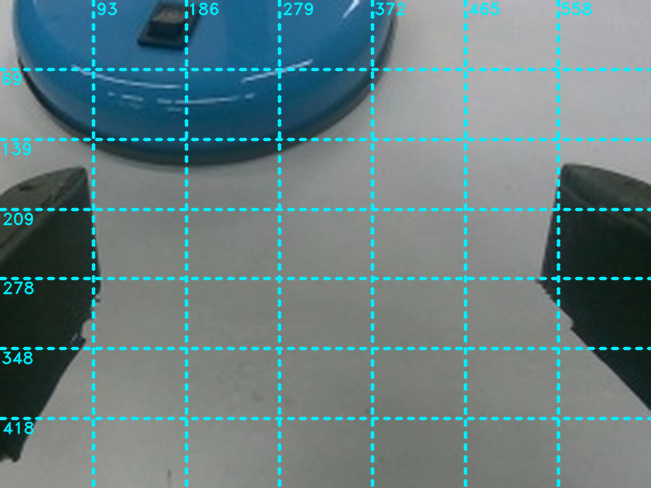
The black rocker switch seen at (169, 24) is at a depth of 18 cm.
